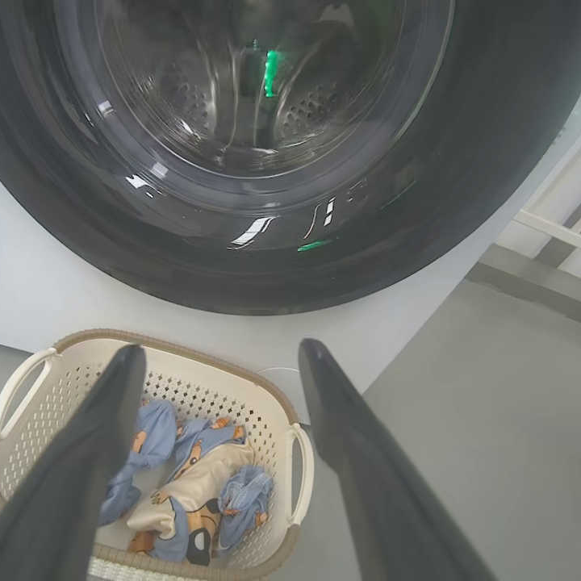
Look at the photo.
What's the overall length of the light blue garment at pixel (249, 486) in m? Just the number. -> 0.082
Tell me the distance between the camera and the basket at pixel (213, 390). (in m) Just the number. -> 0.514
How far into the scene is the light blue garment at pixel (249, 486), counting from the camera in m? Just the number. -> 0.416
